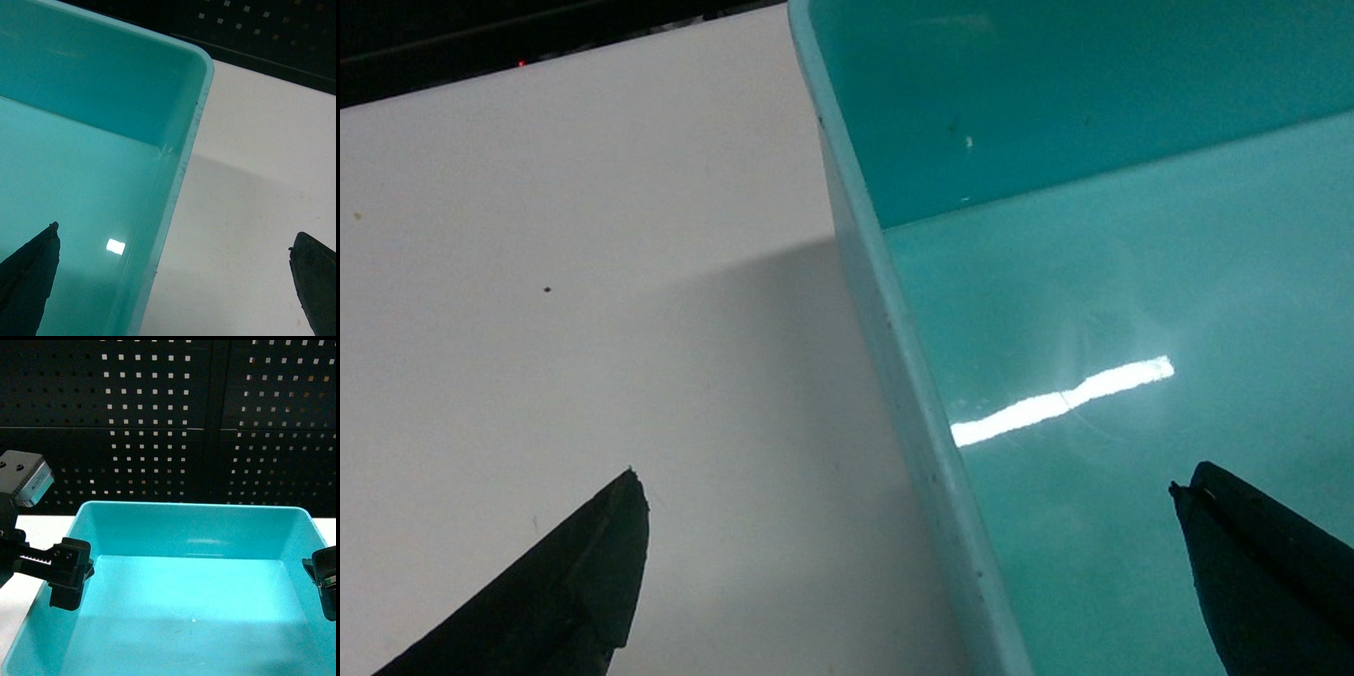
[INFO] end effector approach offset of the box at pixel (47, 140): 12.6 cm
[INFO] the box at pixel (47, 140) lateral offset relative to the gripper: 9.2 cm to the left
